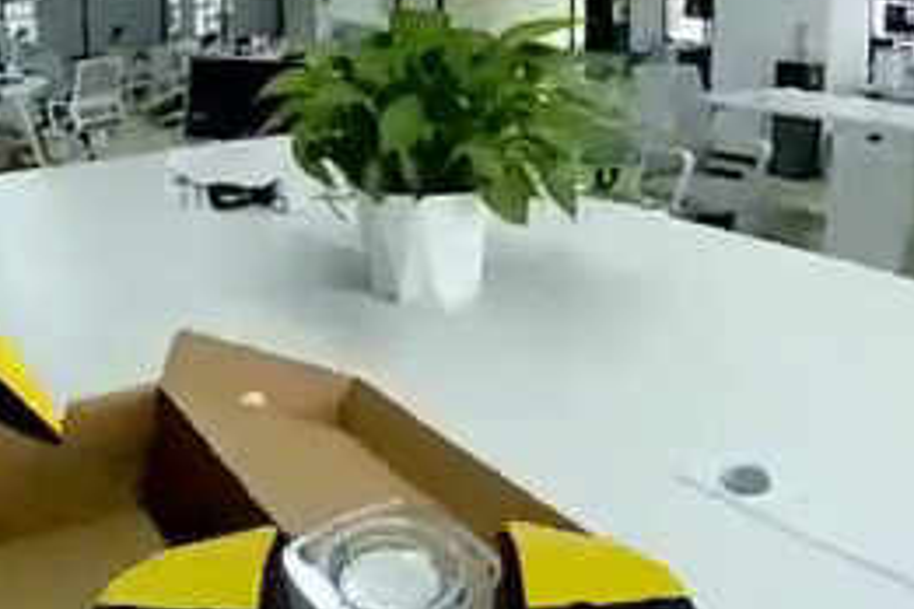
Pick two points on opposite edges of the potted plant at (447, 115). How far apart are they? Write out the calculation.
True span: about 24.4 cm
Edge pixels: (391, 23), (513, 223)
Span in the image = sqrt((513 - 391)^2 + (223 - 23)^2) = 234 px
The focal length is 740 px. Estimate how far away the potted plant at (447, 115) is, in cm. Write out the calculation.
Depth = focal length * true span / span in the image = 740 * 24.4 / 234 = 77.2 cm
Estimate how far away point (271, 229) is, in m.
1.132
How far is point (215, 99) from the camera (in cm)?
313.0
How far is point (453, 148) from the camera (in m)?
0.760
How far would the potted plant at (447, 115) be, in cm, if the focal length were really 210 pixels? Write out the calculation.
Depth = focal length * true span / span in the image = 210 * 24.4 / 234 = 21.9 cm
